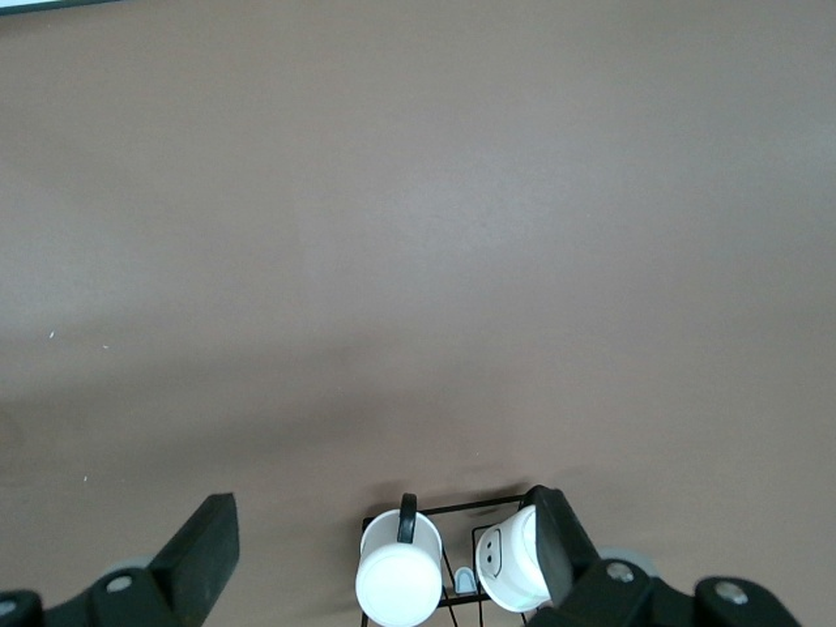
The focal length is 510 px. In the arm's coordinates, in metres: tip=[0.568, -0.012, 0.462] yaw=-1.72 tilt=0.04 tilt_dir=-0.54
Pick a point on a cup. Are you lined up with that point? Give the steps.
Cup: at (399, 584)
Going straight down, the gripper lands at: (403, 333)
Gap right in the image ≈ -0.006 m
Gap up in the image ≈ -0.225 m
Image right, in the arm's axes = (cos(yaw), sin(yaw)) = (cos(-1.72), sin(-1.72)) = (-0.149, -0.989)
Image up, in the arm's axes = (-sin(yaw), cos(yaw)) = (0.989, -0.149)
Move = gap right × image right + gap up × image up = -0.006 × (-0.149, -0.989) + (-0.225) × (0.989, -0.149) = (-0.222, 0.039) m
Target = tip + move = (0.568, -0.012) + (-0.222, 0.039) = (0.346, 0.027) m
Length of the move = √((-0.222)² + 0.039²) = 0.225 m
Lined up (within 0.02 m)? 0.225 ≥ 0.02, so no
